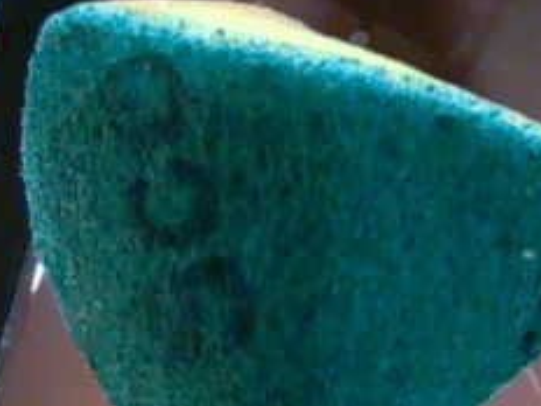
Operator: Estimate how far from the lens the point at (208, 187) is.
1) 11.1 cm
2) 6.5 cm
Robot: 2
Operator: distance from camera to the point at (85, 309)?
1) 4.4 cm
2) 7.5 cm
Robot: 2
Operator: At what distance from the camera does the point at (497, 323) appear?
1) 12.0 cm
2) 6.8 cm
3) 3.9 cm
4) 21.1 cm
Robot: 2
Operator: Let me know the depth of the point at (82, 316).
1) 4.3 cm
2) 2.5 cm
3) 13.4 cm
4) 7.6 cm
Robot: 4
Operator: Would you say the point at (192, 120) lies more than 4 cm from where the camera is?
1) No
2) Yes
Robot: 2
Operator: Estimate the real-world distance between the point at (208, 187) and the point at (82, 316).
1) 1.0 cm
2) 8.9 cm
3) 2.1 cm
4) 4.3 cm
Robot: 3
